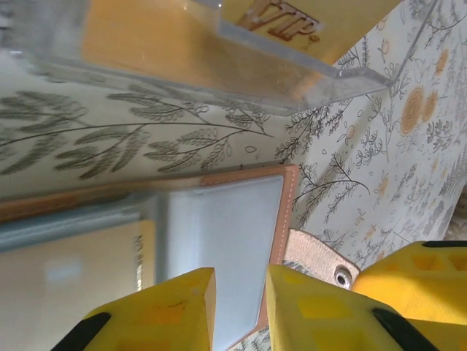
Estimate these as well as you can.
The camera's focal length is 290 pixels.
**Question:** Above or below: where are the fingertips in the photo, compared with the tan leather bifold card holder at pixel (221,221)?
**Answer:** below

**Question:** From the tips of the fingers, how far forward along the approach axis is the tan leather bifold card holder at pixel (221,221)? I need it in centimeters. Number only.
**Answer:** 3

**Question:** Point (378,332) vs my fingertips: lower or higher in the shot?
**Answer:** lower

